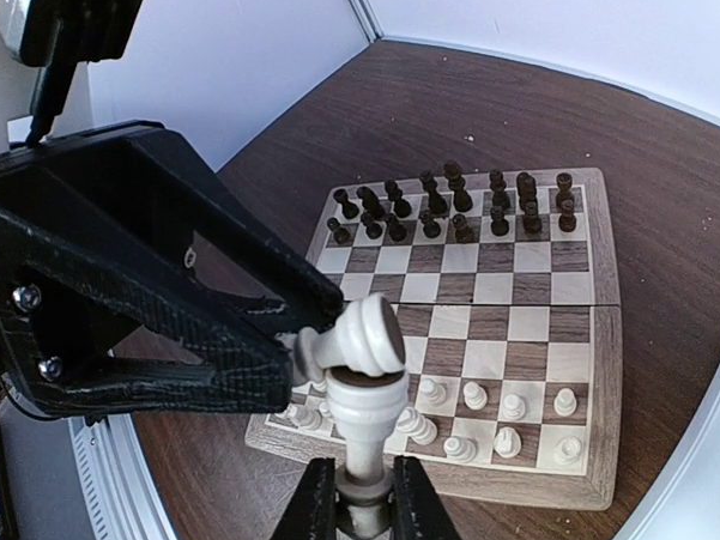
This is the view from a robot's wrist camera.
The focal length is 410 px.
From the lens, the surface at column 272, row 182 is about 21.8 in away.
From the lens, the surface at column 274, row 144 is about 24.3 in away.
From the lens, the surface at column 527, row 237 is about 12.5 in away.
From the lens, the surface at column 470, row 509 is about 9.7 in away.
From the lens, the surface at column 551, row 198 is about 12.9 in away.
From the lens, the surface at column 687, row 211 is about 11.3 in away.
